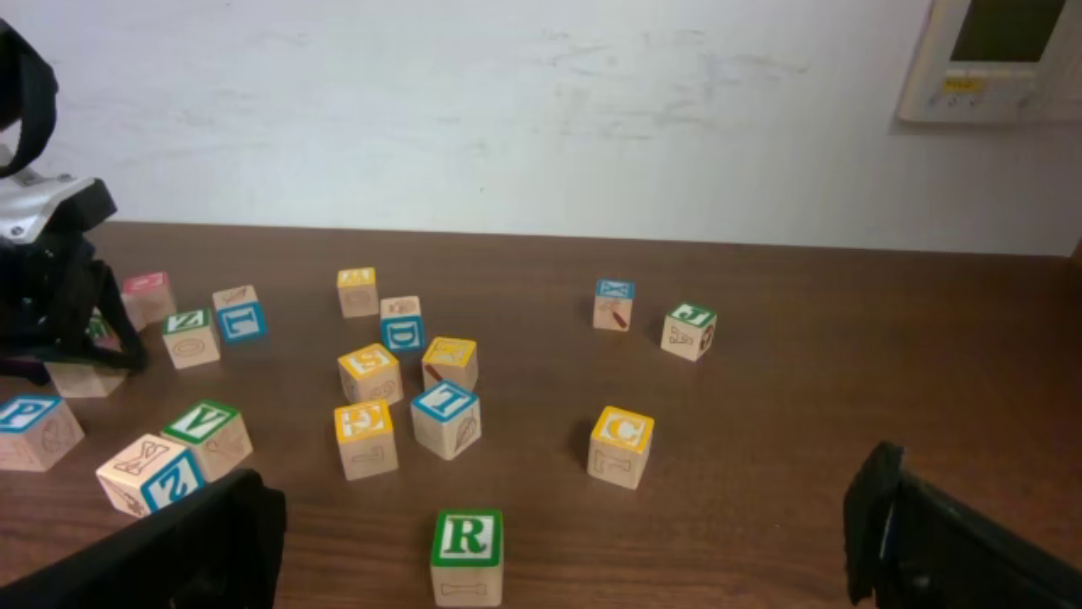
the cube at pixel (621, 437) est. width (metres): 0.031
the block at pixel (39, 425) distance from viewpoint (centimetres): 30.9
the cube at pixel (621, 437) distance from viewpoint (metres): 0.305
